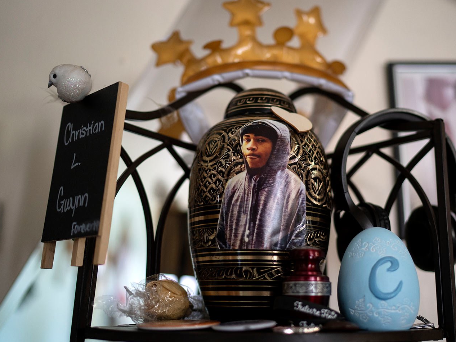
**Give me the range from the camera to the headphone headband seen at [392, 124]. Report lengths in m. Round it. Leave out the unit.**
0.78

**Would you mind estimating how wide the photo cutout of young man seen at [263, 194] is in m? Round it. Leave out the unit.**
0.09

**What's the physical length of the decorative urn seen at [254, 205] in m? Round it. Leave out the unit.**
0.25

**Checking: how far is the wooden easel seen at [106, 195] from my camera right now in m? Round it. Leave out the unit.**
0.64

**The black headphone seen at [376, 213]: how wide in m? Round it. Leave out the unit.**
0.17

